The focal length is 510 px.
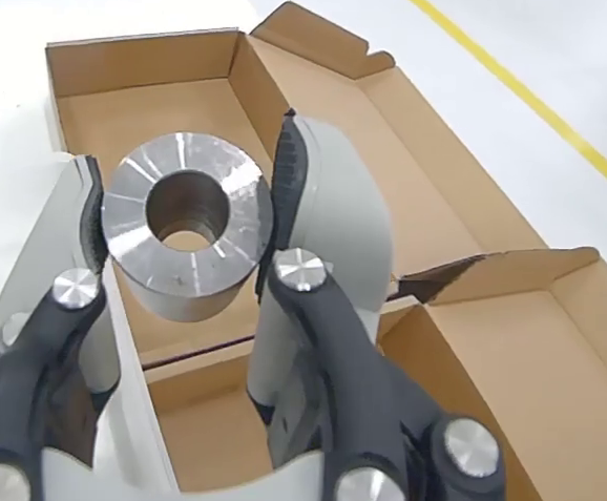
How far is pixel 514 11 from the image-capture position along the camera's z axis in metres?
2.27

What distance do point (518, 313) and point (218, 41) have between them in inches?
15.13

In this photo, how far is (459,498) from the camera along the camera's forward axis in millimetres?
74

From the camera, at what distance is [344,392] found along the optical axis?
0.255 feet

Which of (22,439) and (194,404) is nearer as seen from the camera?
(22,439)

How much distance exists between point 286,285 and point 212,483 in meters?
0.30

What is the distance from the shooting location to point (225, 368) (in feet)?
1.12

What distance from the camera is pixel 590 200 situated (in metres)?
1.65

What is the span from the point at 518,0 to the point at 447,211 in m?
2.27

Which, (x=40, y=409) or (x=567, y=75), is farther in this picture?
(x=567, y=75)

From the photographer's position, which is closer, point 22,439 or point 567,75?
point 22,439

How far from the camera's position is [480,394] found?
0.37 m

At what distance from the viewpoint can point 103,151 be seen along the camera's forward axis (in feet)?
1.49

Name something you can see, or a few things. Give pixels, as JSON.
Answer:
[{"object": "machined steel ring", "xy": [187, 225]}]

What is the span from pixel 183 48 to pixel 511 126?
59.26 inches

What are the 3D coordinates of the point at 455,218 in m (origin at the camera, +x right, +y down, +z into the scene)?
(0.158, -0.035, 0.571)

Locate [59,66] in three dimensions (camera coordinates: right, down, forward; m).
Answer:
(-0.239, -0.177, 0.437)

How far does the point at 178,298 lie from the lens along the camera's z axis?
106 mm
